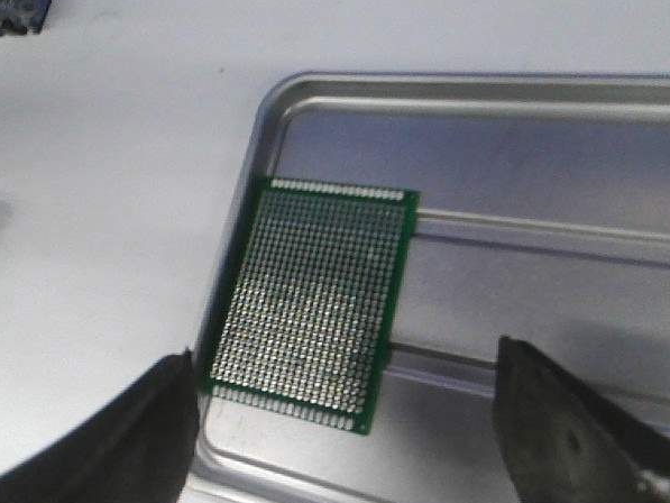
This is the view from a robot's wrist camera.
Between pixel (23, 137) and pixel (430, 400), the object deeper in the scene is pixel (23, 137).
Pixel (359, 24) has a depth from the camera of 22.1 centimetres.
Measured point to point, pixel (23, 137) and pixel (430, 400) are 22.0 centimetres apart.
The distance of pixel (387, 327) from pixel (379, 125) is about 7.5 centimetres.
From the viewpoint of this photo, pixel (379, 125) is 20.3 centimetres away.
